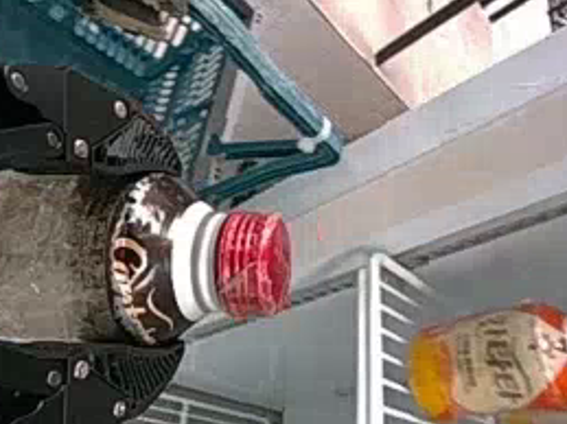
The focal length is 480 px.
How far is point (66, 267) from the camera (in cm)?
14.0
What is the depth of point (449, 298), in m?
0.400
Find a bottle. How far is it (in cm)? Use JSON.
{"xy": [515, 359], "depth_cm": 26.4}
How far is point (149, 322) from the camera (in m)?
0.144
